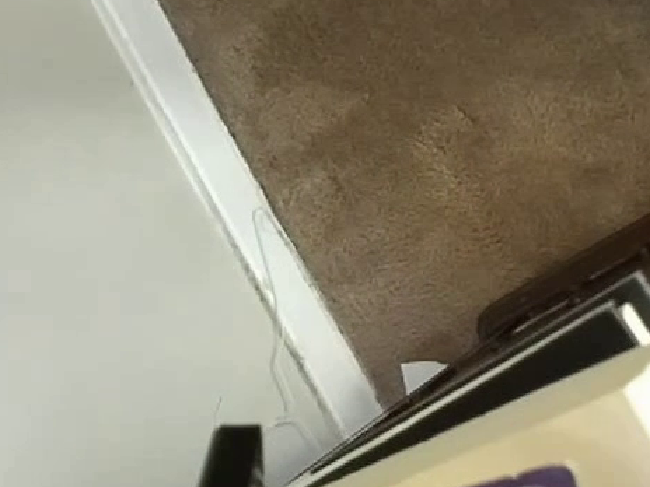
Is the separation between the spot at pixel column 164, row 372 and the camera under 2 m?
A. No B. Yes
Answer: B.
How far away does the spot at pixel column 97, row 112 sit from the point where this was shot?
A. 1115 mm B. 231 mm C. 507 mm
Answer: A.
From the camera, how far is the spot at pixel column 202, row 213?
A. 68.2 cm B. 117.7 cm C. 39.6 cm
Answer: B.
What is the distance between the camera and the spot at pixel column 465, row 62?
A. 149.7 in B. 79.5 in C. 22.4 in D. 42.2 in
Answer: D.
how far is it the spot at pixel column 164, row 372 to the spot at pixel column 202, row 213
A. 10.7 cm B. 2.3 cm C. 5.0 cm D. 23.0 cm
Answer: D.
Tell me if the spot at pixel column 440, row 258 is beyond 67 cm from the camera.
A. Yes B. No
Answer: A.
